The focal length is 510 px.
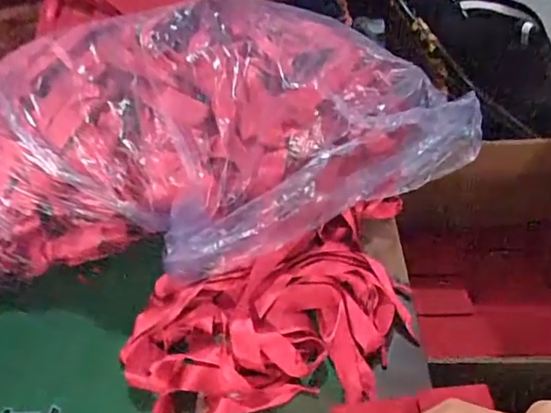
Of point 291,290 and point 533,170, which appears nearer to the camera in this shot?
point 291,290

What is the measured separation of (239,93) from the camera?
0.401 meters

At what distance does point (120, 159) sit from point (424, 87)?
0.915 feet

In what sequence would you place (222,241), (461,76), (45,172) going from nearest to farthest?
1. (222,241)
2. (45,172)
3. (461,76)

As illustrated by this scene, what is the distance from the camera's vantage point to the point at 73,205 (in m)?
0.458

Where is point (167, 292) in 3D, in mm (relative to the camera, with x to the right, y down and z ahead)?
(-93, 77, 453)

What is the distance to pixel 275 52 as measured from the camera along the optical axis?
0.415 metres

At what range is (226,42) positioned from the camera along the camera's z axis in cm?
41.8

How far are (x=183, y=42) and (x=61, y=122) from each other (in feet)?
0.371

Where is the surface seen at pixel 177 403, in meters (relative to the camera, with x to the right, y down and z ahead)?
(-0.078, 0.161, 0.409)

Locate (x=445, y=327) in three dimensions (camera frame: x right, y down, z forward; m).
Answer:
(0.276, 0.196, 0.788)

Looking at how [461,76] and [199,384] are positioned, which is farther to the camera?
[461,76]

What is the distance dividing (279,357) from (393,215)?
0.600 feet

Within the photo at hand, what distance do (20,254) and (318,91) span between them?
305 millimetres

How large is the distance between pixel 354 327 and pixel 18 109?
1.081ft

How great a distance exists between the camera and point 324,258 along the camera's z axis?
0.446 meters

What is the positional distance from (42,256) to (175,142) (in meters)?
0.194

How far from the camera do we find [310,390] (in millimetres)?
411

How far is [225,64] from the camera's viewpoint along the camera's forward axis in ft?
1.306

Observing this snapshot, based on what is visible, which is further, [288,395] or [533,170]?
[533,170]

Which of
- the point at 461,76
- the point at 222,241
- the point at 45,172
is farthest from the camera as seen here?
the point at 461,76

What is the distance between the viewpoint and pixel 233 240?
1.302 ft

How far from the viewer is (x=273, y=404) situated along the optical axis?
0.406m
